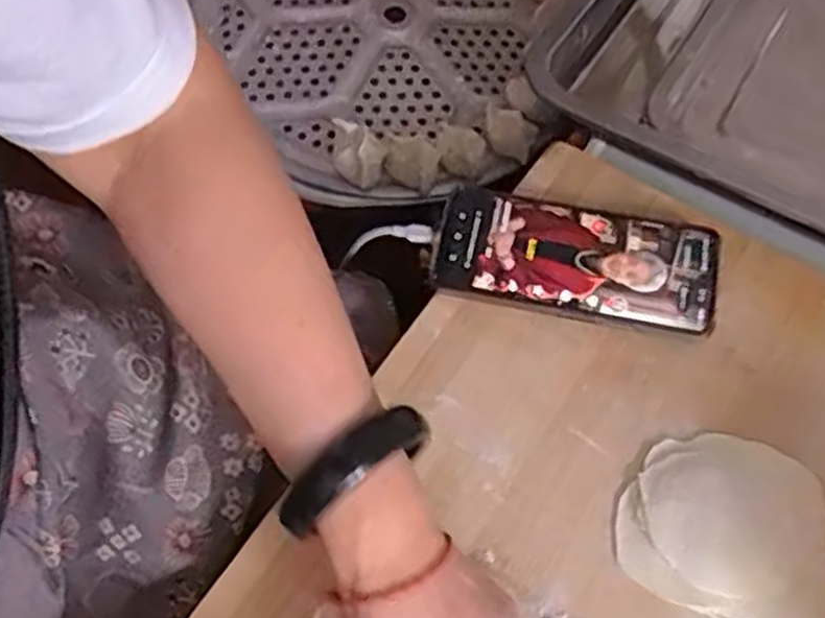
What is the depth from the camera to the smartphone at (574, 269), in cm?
48.4
